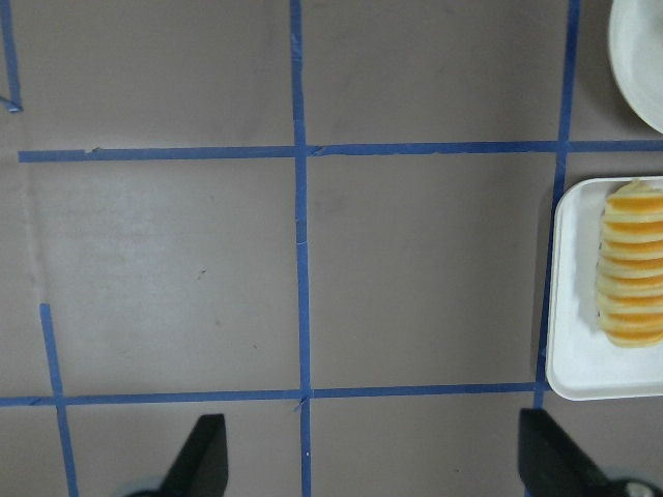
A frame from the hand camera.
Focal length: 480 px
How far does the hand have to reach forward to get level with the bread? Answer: Around 10.6 in to go.
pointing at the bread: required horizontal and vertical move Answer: Roughly 9.8 in to the right and 0.4 in up.
